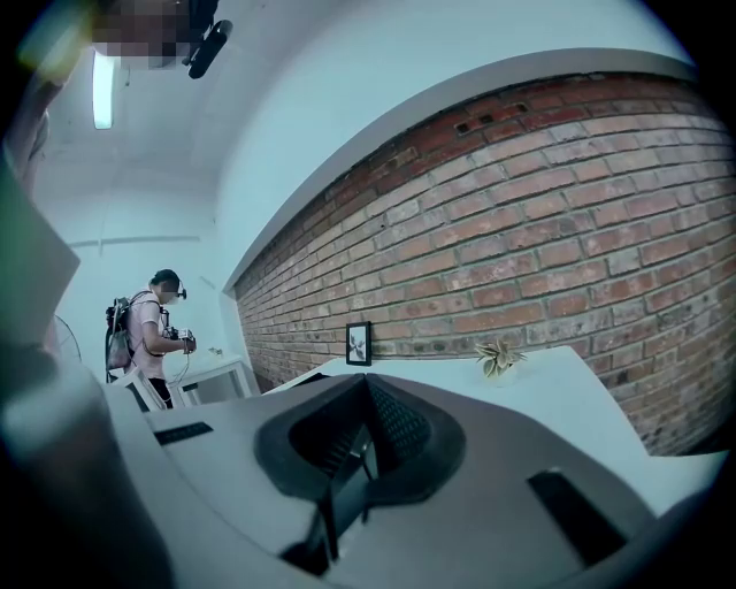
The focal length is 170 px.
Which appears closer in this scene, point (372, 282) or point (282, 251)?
point (372, 282)

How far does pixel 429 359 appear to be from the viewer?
1.583 feet

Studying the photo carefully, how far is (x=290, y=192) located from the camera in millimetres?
583

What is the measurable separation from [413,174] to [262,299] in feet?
4.038

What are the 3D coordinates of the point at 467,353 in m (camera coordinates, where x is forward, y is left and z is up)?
(0.416, -0.264, -0.166)

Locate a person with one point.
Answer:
(148, 328)

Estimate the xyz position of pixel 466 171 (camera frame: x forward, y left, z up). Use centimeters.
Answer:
(36.4, -25.2, 31.2)

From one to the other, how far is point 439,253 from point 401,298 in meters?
0.171

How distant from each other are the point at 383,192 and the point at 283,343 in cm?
102.0

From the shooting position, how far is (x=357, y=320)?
2.077 feet

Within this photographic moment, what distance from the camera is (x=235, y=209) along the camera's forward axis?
107.4 cm

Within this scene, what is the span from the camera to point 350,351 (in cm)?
61.0

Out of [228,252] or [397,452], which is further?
[228,252]

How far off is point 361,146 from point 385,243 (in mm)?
312

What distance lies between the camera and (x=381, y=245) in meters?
0.542

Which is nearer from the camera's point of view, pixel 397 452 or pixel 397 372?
pixel 397 452

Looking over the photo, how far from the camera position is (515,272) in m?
0.333

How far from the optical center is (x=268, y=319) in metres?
1.130
